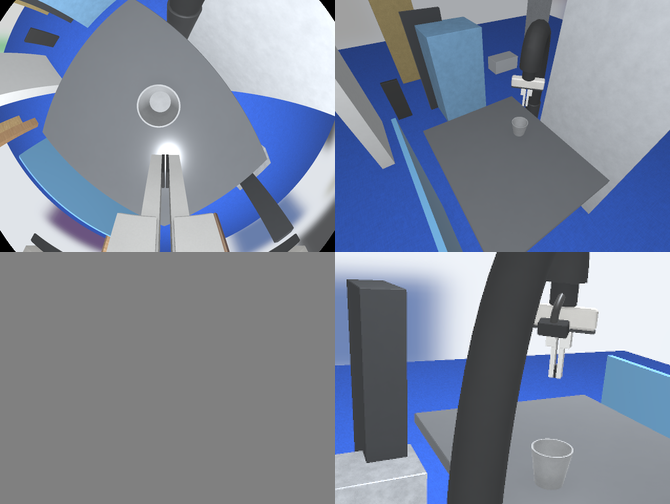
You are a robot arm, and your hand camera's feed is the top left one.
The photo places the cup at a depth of 29.7 centimetres.
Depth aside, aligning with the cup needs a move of 1.6 centimetres left and 1.2 centimetres up.
